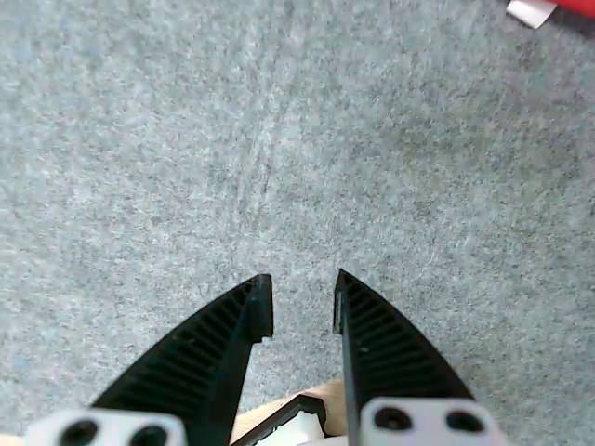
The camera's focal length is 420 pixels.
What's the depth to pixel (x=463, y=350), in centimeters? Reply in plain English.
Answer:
From the lens, pixel (x=463, y=350) is about 21.4 cm away.
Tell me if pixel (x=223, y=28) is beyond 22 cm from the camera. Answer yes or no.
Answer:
no
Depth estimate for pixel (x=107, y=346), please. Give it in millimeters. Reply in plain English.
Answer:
From where the picture was taken, pixel (x=107, y=346) is about 215 mm away.
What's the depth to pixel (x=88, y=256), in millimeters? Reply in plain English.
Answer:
The depth of pixel (x=88, y=256) is 196 mm.
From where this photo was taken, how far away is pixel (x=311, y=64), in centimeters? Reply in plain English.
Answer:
From where the picture was taken, pixel (x=311, y=64) is about 16.2 cm away.
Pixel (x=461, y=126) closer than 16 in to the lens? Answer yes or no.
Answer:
yes
